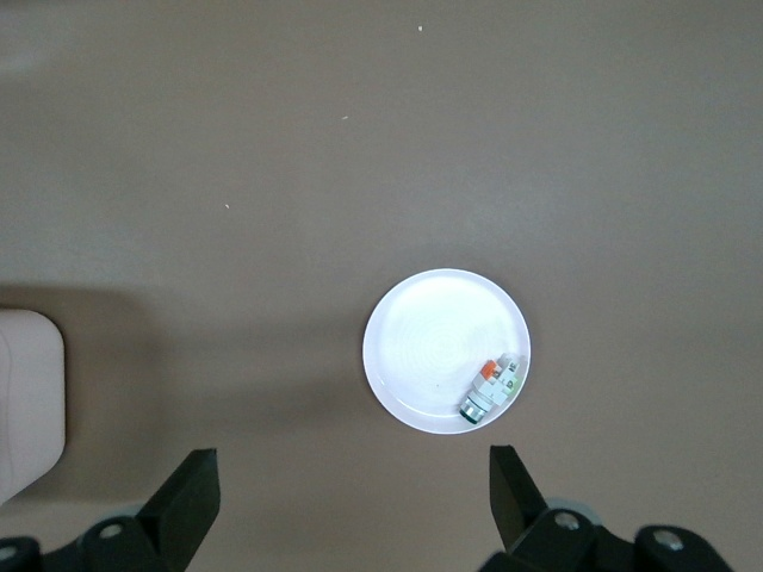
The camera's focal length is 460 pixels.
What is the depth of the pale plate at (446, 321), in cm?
51.3
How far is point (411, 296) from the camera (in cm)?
51.9
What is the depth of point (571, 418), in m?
0.525
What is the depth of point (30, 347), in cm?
47.6
